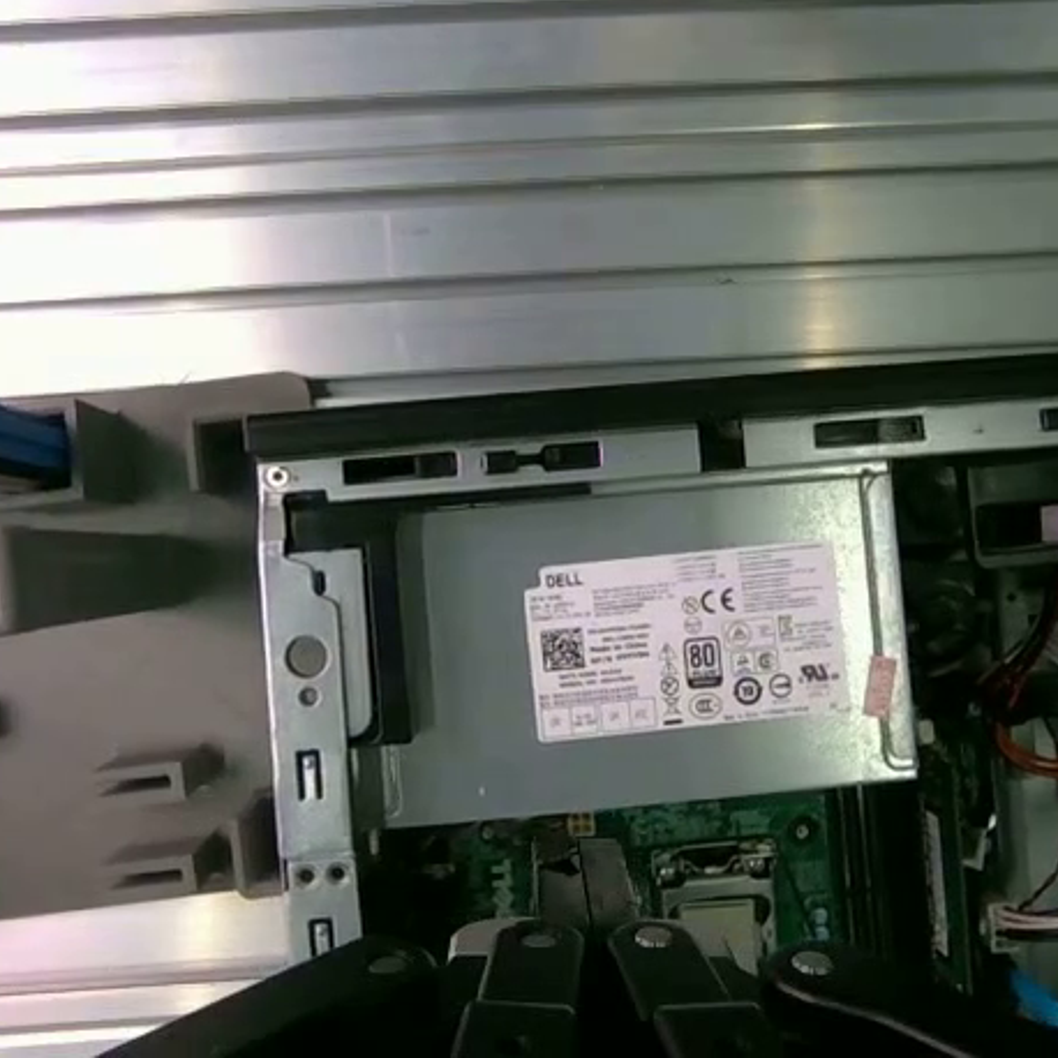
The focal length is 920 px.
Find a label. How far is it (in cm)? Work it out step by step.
Location: (717, 636)
Opposite edges: (532, 656), (840, 625)
Size in pixels = √((840 − 532)² + (656 − 625)²) = 310 px
Actual size ≈ 7.6 cm
Distance = focal length × actual size / size in pixels = 920 × 7.6 / 310 = 22.6 cm
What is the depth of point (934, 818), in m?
0.339
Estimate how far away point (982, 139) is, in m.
0.392
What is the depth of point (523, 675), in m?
0.222
